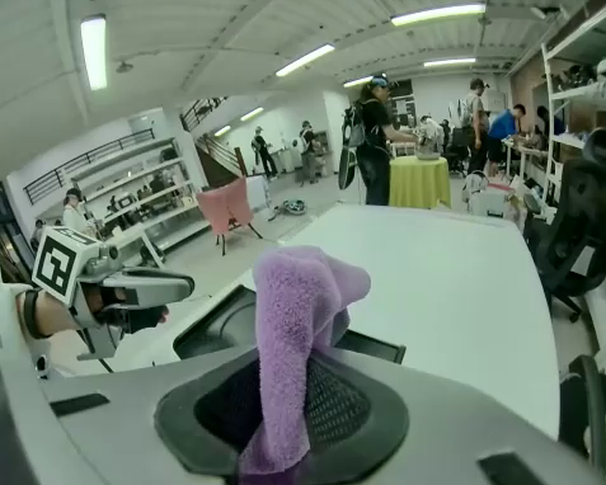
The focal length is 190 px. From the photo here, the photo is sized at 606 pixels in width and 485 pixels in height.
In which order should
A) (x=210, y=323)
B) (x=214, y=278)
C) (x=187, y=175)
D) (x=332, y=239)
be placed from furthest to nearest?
(x=187, y=175) > (x=214, y=278) > (x=332, y=239) > (x=210, y=323)

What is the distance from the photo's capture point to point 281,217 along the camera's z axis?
10.518 ft

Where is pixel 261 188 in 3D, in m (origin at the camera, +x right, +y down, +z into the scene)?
(-0.845, -1.109, 3.777)

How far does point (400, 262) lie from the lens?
0.396m

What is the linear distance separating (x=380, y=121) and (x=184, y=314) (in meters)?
2.588

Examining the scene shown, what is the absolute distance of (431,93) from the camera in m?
4.002

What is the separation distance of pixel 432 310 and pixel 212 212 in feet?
7.769

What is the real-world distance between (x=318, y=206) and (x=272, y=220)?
830 millimetres

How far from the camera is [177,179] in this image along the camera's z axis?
3.032 m

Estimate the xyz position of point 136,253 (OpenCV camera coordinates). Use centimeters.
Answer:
(-307.5, 18.1, 282.2)

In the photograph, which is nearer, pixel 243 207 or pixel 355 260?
pixel 355 260

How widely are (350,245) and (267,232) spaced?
237.6cm

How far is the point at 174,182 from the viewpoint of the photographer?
297.9cm

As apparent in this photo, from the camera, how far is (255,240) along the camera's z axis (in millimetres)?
2665

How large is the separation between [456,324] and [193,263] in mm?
2845

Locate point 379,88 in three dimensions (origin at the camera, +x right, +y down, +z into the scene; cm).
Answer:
(73.0, -143.8, 147.0)

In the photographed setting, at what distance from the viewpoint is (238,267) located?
2.144m

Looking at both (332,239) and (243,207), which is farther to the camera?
(243,207)

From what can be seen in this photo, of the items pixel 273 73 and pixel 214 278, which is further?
pixel 273 73

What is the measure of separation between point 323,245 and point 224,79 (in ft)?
15.174

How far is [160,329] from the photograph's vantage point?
56.79 inches

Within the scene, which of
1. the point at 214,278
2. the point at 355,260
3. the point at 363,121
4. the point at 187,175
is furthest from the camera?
the point at 187,175

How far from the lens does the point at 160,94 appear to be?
2.602 meters
